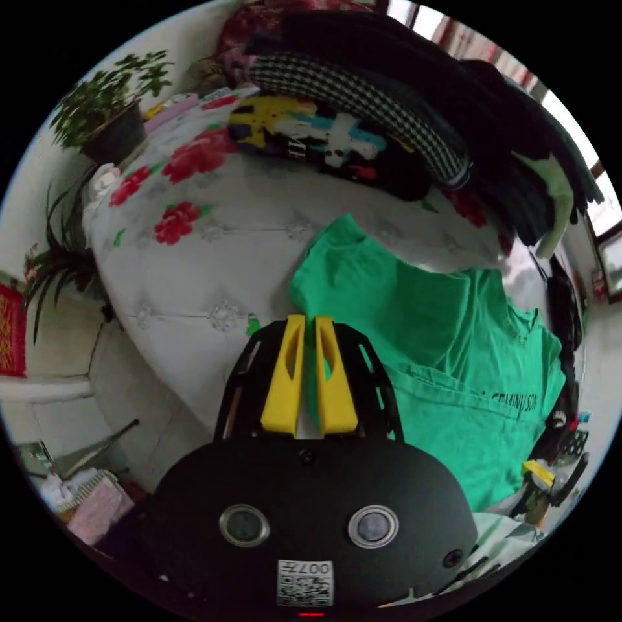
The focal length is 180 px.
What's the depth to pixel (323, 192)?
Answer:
Approx. 240 mm.
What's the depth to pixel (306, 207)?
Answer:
Approx. 233 mm.
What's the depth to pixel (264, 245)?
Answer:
Approx. 217 mm.
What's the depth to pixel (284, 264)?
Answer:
Approx. 215 mm.
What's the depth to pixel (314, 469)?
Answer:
Approx. 43 mm.
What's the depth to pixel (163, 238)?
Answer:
Approx. 207 mm.
